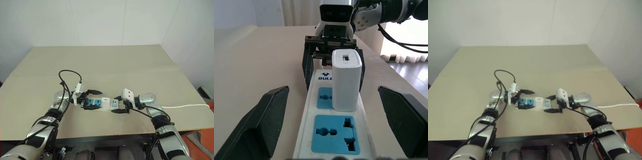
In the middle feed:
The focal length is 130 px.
Query: What width must the gripper clear to close on the white charger at (x=346, y=80)? (in centimetres)
Result: 2.4 centimetres.
Query: Any idea how far the power strip at (x=335, y=133) is from the white charger at (x=346, y=80)? (in centimetres)
Result: 4.7 centimetres.
Query: I'd like the real length of the white charger at (x=346, y=80), please. (in centimetres)
Result: 6.1 centimetres.
Query: what depth is the white charger at (x=346, y=80) at
(in centimetres)
Result: 11.2 centimetres.
